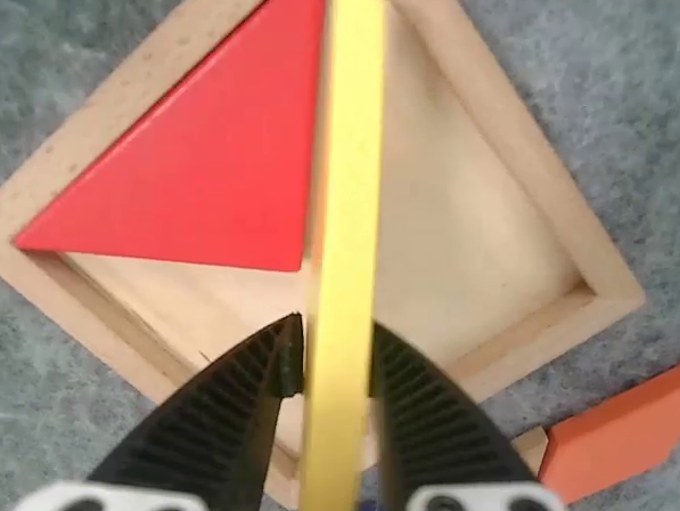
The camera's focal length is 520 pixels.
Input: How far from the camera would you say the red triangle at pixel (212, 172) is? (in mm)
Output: 115 millimetres.
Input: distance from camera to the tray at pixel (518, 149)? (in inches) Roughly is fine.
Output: 4 inches.
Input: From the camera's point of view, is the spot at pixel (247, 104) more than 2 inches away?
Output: Yes.
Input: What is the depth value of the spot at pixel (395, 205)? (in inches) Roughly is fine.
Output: 5 inches.
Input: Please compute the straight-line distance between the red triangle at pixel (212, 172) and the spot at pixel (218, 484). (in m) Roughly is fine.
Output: 0.06 metres.
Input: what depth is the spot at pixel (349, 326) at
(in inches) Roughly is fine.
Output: 4 inches.
